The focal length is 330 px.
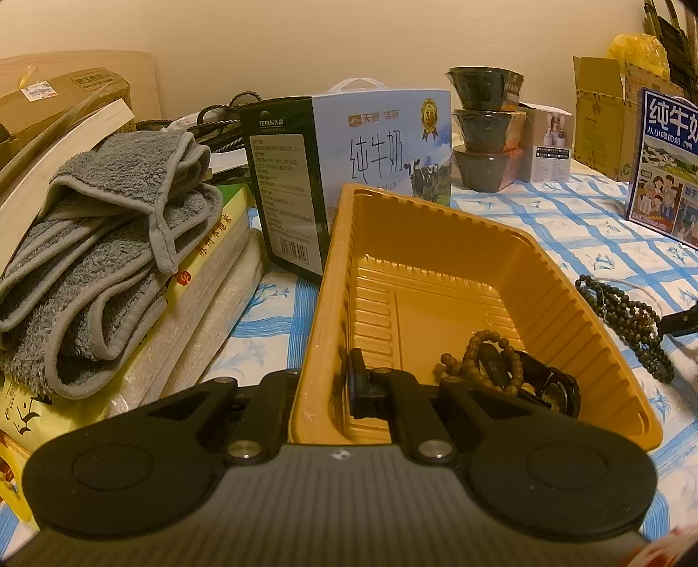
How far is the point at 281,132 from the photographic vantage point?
28.6 cm

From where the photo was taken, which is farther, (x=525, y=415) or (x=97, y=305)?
(x=97, y=305)

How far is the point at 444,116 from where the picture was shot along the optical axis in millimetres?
404

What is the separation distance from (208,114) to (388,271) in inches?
30.12

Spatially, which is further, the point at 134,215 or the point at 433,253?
the point at 433,253

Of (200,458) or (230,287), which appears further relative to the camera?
(230,287)

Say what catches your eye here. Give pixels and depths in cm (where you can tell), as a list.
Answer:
- dark watch [549, 387]: 18.0 cm
- brown wooden bead bracelet [473, 348]
- orange plastic tray [562, 288]: 23.1 cm
- milk carton box [379, 144]: 32.5 cm

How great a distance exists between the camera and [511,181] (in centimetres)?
62.9

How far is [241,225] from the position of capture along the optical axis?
0.337 metres

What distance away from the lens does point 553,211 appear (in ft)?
1.627

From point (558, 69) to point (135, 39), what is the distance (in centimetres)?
180.8

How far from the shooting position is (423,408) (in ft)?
0.252

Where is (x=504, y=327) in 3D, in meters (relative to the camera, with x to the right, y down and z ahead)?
(0.154, 0.047, 0.271)

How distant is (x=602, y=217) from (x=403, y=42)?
3.101 feet

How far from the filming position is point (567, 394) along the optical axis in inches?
6.35

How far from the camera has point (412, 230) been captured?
1.029 feet

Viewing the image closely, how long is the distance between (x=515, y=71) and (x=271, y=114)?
49.81 inches

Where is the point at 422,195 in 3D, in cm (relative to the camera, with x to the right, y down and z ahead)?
(11.4, -11.0, 42.1)
